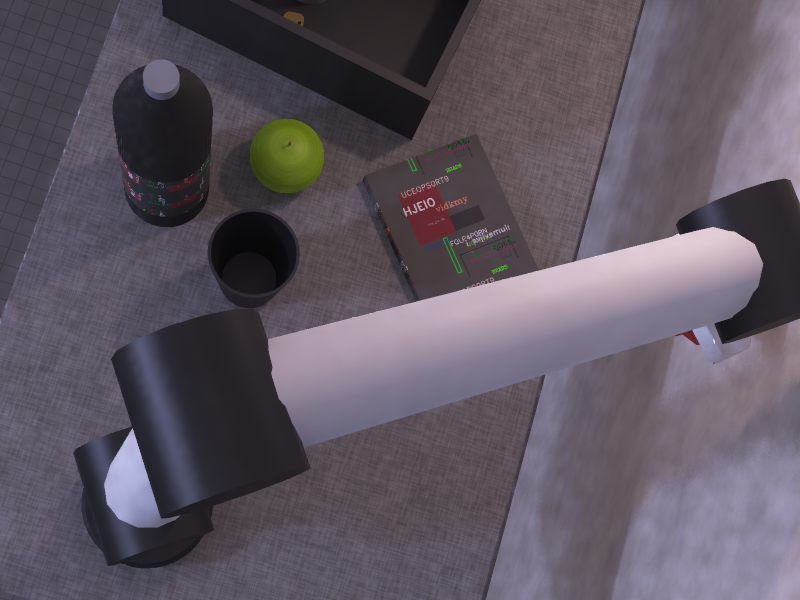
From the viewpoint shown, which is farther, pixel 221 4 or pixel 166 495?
pixel 221 4

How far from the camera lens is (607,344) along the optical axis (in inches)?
38.89

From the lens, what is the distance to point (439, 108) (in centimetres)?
150.2

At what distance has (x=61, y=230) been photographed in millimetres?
1410

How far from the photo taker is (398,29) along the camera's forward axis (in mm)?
1512

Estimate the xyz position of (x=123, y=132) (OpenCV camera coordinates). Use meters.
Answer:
(-0.242, -0.147, 1.198)

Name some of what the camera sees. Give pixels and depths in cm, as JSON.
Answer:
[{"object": "book", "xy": [449, 220], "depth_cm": 145.7}, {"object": "bottle", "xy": [164, 142], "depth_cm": 119.1}]

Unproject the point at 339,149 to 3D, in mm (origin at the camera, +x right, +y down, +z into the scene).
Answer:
(-65, -162, 1474)

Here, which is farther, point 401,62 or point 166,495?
point 401,62

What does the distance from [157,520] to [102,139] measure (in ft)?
1.609

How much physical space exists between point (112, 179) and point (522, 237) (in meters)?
0.437

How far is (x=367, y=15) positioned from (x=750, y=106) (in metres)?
0.451

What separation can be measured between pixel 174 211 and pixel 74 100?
3.010ft

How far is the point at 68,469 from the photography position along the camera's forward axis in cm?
136.0

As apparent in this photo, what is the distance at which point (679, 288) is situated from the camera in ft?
3.318

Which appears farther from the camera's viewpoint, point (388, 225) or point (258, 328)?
point (388, 225)

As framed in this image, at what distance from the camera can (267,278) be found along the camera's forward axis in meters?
1.428

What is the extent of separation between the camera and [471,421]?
1.431 metres
